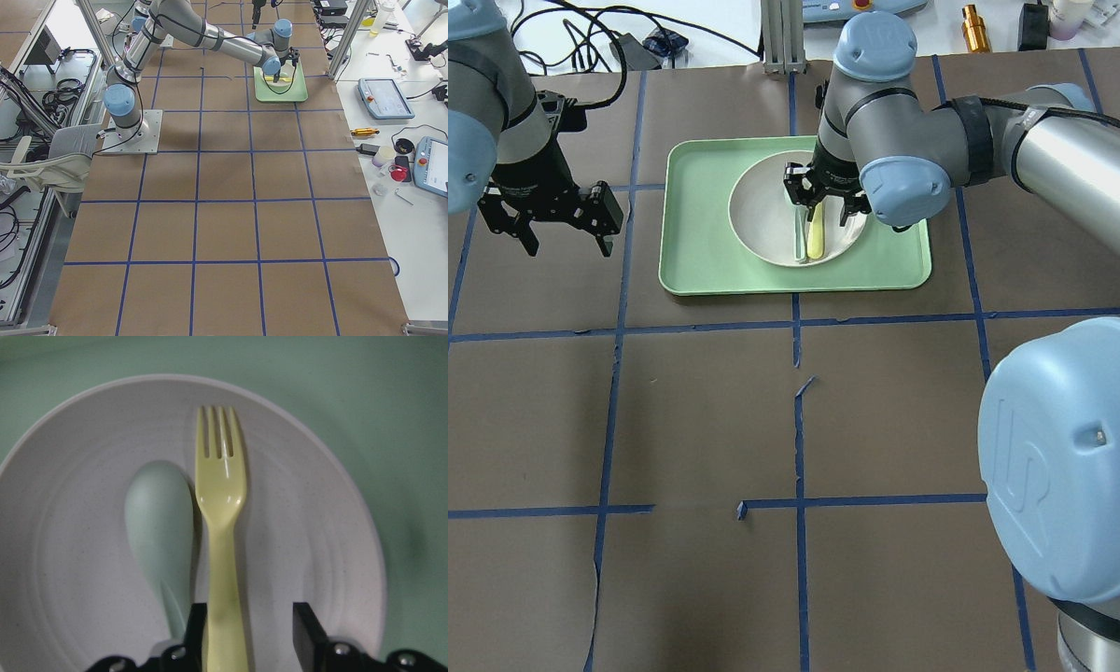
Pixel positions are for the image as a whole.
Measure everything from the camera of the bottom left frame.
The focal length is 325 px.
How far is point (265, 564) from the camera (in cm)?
16.6
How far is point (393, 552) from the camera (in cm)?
16.1
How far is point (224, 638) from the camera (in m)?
0.162
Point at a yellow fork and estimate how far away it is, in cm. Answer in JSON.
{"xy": [221, 497], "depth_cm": 15.9}
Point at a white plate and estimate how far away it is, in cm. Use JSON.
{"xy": [308, 546], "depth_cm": 16.0}
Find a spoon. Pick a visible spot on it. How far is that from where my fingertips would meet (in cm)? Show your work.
Where the fingertips would meet: pixel (249, 622), depth ≈ 16.0 cm
Spoon: pixel (160, 525), depth ≈ 15.7 cm
Ahead = object depth - fingertip depth = 15.7 - 16.0 = -0.3 cm
Right of the fingertips ≈ -4.3 cm
Down from the fingertips ≈ -4.8 cm
Total distance = √(ahead² + right² + down²) = √((-0.3)² + (-4.3)² + (-4.8)²) = 6.5 cm
